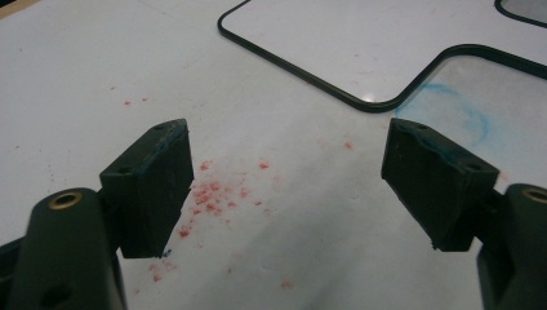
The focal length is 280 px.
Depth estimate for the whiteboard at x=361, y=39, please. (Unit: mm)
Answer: Maybe 190 millimeters.
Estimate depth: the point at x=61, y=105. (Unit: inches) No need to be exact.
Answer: Its depth is about 8 inches.
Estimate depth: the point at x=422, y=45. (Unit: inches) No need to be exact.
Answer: I'd say 7 inches.
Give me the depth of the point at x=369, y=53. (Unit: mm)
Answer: That's 180 millimeters.
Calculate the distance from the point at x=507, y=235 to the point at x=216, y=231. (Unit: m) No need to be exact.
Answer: Straight line: 0.11 meters.
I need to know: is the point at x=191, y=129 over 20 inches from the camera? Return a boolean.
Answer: false
